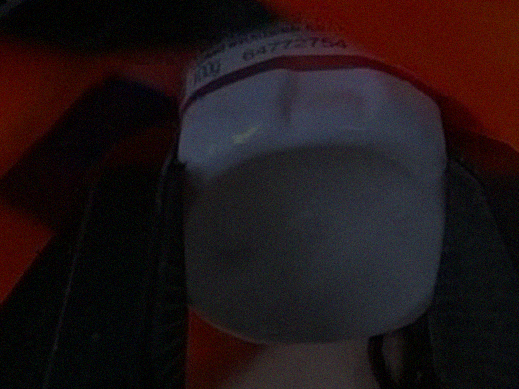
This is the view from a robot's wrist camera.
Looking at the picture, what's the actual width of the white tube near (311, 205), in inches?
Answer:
1.0 inches
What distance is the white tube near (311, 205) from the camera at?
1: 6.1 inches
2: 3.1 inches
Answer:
2
